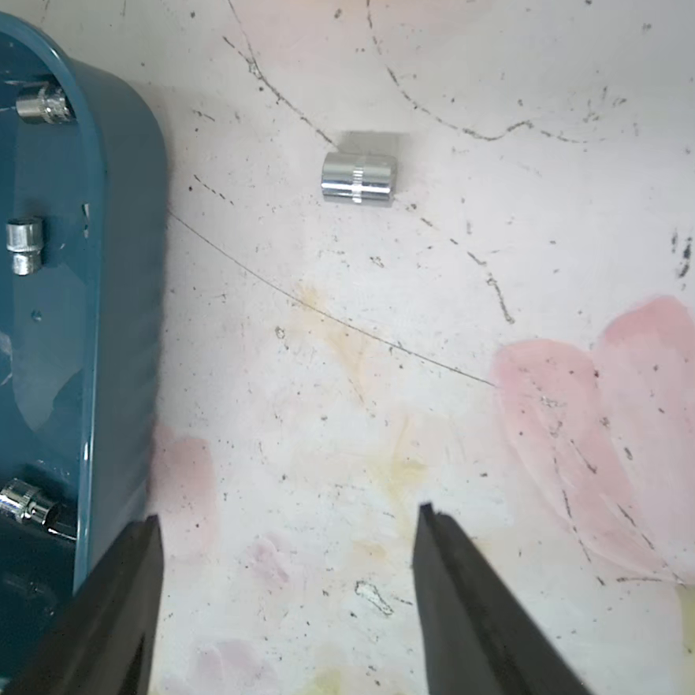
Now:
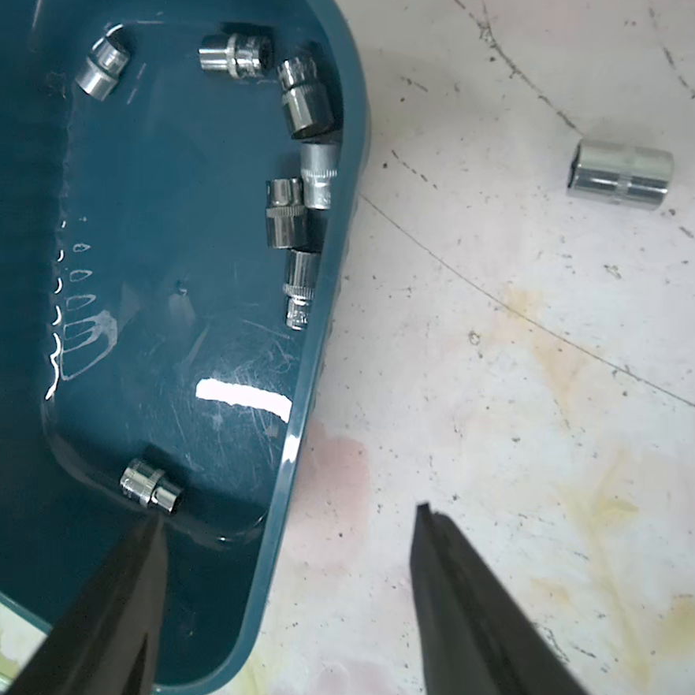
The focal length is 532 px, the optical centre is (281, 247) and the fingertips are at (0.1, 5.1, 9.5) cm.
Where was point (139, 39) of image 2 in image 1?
out of view
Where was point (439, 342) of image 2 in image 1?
[253, 340]
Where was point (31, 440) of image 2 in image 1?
out of view
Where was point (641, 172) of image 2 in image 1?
[368, 177]
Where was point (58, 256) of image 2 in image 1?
out of view
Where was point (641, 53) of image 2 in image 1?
[371, 74]
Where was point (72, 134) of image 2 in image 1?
out of view
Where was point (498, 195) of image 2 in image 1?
[281, 206]
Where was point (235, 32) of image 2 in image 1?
[45, 83]
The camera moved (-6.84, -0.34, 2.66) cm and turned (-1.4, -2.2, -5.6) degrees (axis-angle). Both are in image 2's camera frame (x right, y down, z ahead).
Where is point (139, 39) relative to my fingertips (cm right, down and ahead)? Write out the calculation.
Same point in image 1: out of view, so can't triangulate
Depth ≈ 23.1 cm
Right of the camera ≈ -6.2 cm
Down from the camera ≈ -8.4 cm
From the fingertips = (right, down, depth) - fingertips = (-6.2, -8.4, 23.1) - (0.1, 5.1, 9.5) = (-6.3, -13.5, 13.6) cm
Is that point where the fingertips would close? no
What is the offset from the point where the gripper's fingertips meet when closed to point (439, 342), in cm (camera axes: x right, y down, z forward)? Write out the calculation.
Same point in image 1: (253, 340)
Lens distortion: small
Without the rotation = (253, 340) rotated by (1.4, 2.2, 5.6) degrees = (265, 324)
Parallax in x = 265 - 439 = -174 px
Pixels from centre = 265 - 281 = -16 px
Depth = (focal length * move right - pixels from centre * move ahead) / parallax = (532 * (-6.84) - (-16) * 2.66) / (-174) = (-3638.88 - (-42.56)) / (-174) = -3596.32 / (-174) = 20.7 cm
Right of the camera ≈ 6.2 cm
Down from the camera ≈ 3.5 cm
From the fingertips = (right, down, depth) - fingertips = (6.2, 3.5, 20.7) - (0.1, 5.1, 9.5) = (6.1, -1.6, 11.2) cm
Is that point where the fingertips would close? no
